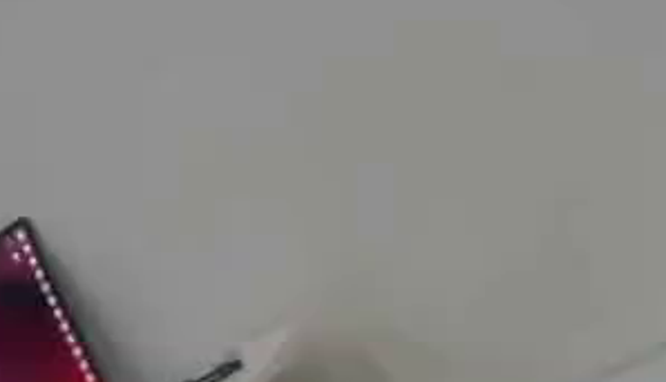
| the surface at (385, 329) depth value (cm) | 76.8 |
| the surface at (575, 121) camera depth (cm) | 66.1 |
| est. distance the surface at (284, 235) to the surface at (121, 367) (cm) | 27.4 |
